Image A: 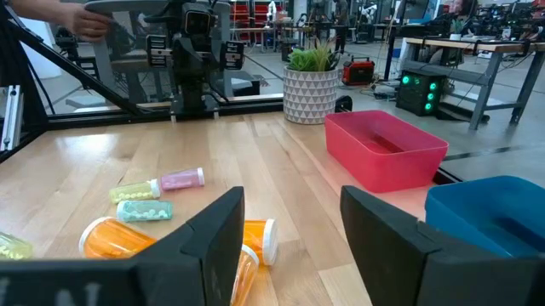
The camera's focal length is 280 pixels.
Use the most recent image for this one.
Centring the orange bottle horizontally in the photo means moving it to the right.
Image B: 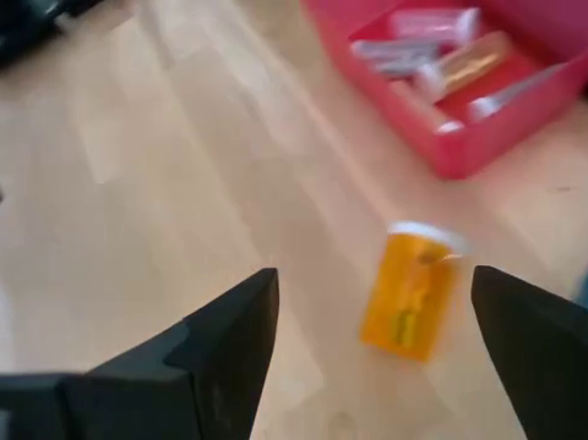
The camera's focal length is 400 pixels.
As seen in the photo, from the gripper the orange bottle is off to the right.
